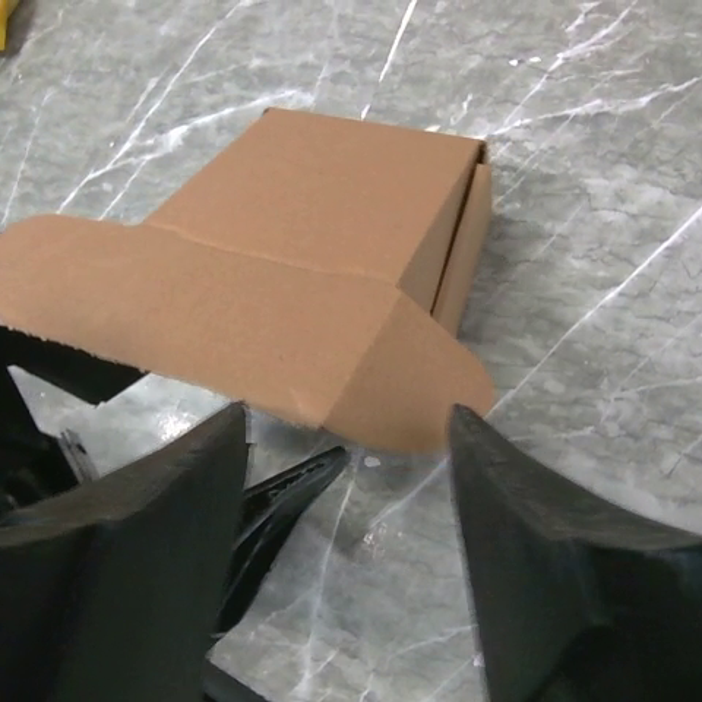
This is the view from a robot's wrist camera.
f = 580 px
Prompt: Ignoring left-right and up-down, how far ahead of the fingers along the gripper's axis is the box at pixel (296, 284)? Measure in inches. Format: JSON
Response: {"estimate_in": 1.6}

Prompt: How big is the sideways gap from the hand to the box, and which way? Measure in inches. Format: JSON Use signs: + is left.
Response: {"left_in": 0.6}

